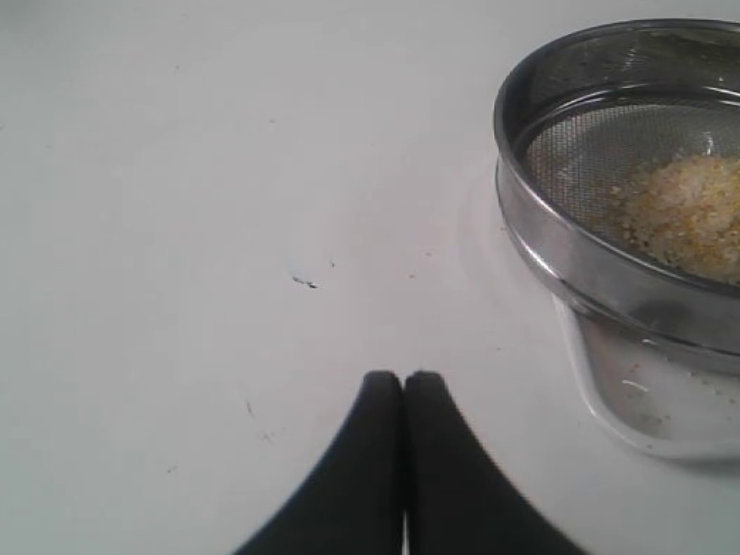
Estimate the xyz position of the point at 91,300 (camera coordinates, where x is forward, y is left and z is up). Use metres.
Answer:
(0.330, 0.128, -0.010)

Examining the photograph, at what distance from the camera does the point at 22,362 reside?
12.07 inches

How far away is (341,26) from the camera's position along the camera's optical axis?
516 mm

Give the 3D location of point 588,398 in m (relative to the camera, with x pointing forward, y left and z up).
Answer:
(0.268, -0.083, -0.046)

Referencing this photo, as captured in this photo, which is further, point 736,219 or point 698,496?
point 736,219

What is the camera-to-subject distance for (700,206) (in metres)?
0.297

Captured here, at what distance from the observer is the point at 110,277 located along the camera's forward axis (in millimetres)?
339

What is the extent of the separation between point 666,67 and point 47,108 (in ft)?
1.247

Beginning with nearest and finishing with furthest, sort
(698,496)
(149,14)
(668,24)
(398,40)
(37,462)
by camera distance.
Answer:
1. (698,496)
2. (37,462)
3. (668,24)
4. (398,40)
5. (149,14)

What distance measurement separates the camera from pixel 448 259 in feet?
1.081

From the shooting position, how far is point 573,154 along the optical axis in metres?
0.355

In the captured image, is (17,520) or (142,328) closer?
(17,520)

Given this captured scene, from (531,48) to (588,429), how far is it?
299 mm

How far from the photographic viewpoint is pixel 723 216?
0.291m

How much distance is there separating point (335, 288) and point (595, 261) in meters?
0.119

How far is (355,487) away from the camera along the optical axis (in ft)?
0.268

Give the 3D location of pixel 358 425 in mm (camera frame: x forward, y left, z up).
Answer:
(97, 2, -20)

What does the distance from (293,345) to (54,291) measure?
12.2 cm

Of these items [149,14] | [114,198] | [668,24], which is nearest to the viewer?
[668,24]

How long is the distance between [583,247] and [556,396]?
5.9 cm

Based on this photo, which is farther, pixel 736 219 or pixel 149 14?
pixel 149 14

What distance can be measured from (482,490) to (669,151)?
325 mm

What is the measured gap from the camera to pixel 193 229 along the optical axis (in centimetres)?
36.0
